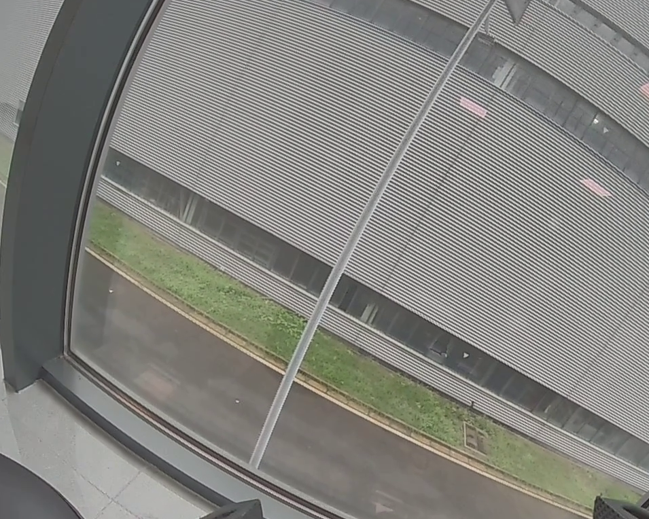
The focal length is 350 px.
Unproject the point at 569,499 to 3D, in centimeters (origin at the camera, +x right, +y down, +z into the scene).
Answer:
(49.3, 49.6, 49.9)

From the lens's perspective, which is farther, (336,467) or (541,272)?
(336,467)

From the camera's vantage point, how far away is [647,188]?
15.81 inches

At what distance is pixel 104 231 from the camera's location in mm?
709

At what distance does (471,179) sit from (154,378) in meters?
0.74

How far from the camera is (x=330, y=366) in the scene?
2.029ft

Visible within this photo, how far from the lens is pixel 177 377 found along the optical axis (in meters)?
0.72

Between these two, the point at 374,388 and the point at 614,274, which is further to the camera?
the point at 374,388

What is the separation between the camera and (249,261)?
628mm

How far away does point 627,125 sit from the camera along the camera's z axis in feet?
1.32

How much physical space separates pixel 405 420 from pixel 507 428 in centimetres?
19.4

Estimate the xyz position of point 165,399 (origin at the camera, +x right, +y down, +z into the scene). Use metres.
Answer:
(-0.368, 0.293, 0.744)

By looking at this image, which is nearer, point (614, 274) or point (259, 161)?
point (614, 274)

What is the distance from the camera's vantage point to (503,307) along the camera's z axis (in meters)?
0.50

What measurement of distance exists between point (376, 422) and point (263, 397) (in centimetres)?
22.9

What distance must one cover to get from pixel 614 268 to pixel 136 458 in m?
1.02

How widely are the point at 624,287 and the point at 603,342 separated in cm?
10.1

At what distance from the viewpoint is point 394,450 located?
608mm

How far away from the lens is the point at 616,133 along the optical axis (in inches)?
16.18

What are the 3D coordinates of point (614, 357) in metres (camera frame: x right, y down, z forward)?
(0.482, 0.151, 0.444)

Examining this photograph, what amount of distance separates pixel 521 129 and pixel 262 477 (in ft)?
2.77
